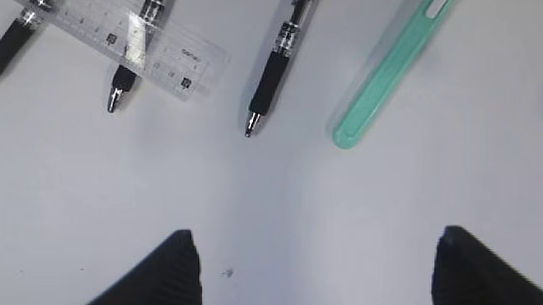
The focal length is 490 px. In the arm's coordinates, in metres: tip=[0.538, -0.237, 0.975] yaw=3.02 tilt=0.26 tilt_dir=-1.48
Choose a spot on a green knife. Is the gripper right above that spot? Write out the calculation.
Green knife: pixel (401, 55)
Going straight down, the gripper lands at: (324, 128)
Gap right in the image ≈ 0.045 m
Gap up in the image ≈ 0.044 m
Image right, in the arm's axes = (cos(yaw), sin(yaw)) = (cos(3.02), sin(3.02)) = (-0.993, 0.121)
Image up, in the arm's axes = (-sin(yaw), cos(yaw)) = (-0.121, -0.993)
Move = gap right × image right + gap up × image up = 0.045 × (-0.993, 0.121) + 0.044 × (-0.121, -0.993) = (-0.050, -0.038) m
Goal = tip + move = (0.538, -0.237) + (-0.050, -0.038) = (0.488, -0.275) m
Distance to move = √((-0.050)² + (-0.038)²) = 0.063 m
Lined up (within 0.02 m)? 0.063 ≥ 0.02, so no
